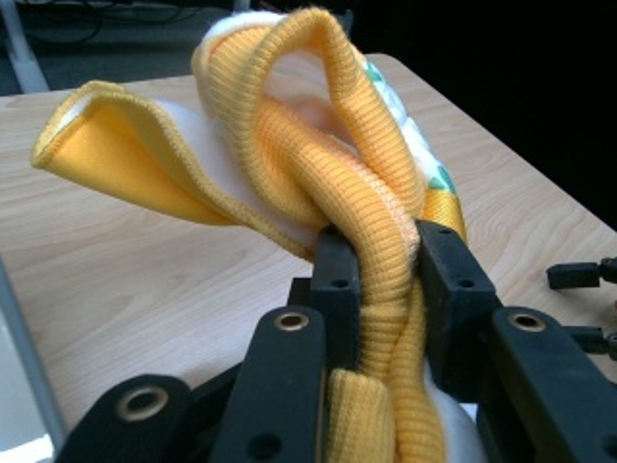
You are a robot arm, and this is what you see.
**Question:** Estimate the real-world distance between pixel (x=62, y=299) and pixel (x=39, y=444). Reply in plain English.
**Answer:** The actual distance between pixel (x=62, y=299) and pixel (x=39, y=444) is close to 3.3 inches.

**Question:** Distance between pixel (x=209, y=369) and pixel (x=18, y=431) please
Reply in plain English.
**Answer:** The distance of pixel (x=209, y=369) from pixel (x=18, y=431) is about 3.7 inches.

**Question:** Does pixel (x=62, y=299) appear deeper in the image than pixel (x=525, y=178)? (yes/no)
**Answer:** no

